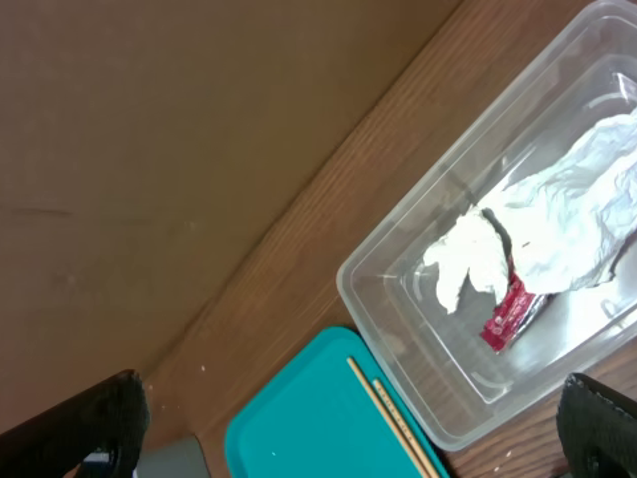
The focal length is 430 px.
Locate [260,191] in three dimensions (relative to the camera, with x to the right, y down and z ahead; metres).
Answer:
(-0.074, -0.062, 0.570)

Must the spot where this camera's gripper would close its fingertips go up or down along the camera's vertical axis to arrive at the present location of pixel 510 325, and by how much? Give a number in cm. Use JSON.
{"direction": "down", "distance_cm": 4.2}

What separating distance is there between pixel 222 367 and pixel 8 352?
274 mm

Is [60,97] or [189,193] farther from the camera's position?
[189,193]

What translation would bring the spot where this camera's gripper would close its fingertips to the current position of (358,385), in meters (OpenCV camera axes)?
(0.042, 0.139, 0.413)

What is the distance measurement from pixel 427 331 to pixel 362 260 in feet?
0.399

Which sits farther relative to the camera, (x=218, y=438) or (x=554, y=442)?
(x=218, y=438)

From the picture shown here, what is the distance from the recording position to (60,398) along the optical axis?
744mm

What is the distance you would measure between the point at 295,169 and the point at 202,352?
1.157 feet

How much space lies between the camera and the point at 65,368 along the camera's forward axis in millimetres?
674

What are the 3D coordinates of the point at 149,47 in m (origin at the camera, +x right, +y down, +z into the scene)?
(-0.138, -0.158, 0.363)

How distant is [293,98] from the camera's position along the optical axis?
1.568ft

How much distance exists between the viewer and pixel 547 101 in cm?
36.7

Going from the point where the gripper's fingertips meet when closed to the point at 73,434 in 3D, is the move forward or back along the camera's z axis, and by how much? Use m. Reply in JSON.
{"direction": "back", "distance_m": 0.020}

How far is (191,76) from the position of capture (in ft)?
1.317

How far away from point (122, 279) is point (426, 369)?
39.7 centimetres

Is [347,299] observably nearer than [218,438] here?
Yes

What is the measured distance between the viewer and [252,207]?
23.12 inches

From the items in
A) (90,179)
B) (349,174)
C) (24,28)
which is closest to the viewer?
(24,28)

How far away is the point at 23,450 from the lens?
6.5cm

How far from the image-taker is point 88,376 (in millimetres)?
730

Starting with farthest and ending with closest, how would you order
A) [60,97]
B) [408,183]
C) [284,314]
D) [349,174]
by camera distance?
1. [284,314]
2. [349,174]
3. [408,183]
4. [60,97]

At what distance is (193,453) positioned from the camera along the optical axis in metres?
0.693

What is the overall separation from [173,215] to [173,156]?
0.305ft

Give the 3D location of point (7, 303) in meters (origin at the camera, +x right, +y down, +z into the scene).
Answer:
(-0.349, 0.073, 0.509)

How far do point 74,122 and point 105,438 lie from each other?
14.60 inches

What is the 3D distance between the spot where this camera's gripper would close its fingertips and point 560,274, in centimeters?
30.8
